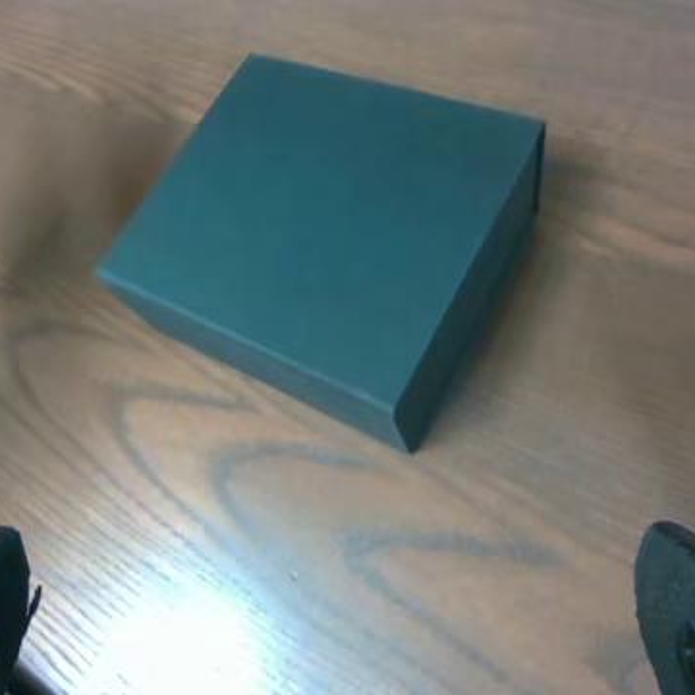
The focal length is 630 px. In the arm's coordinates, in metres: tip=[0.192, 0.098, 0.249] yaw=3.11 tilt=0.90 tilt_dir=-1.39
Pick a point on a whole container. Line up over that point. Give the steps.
Whole container: pixel (319, 244)
Going straight down, the gripper lands at: (453, 620)
Error right in the picture ≈ -0.049 m
Error up in the picture ≈ 0.182 m
Picture right, in the arm's axes = (cos(yaw), sin(yaw)) = (cos(3.11), sin(3.11)) = (-1.000, 0.032)
Picture up, in the arm's axes = (-sin(yaw), cos(yaw)) = (-0.032, -1.000)
Move = error right × picture right + error up × picture up = -0.049 × (-1.000, 0.032) + 0.182 × (-0.032, -1.000) = (0.043, -0.184) m
Target = tip + move = (0.192, 0.098) + (0.043, -0.184) = (0.235, -0.086) m
Distance to move = √(0.043² + (-0.184)²) = 0.189 m
Lined up to begin with (within 0.02 m)? 0.189 ≥ 0.02, so no
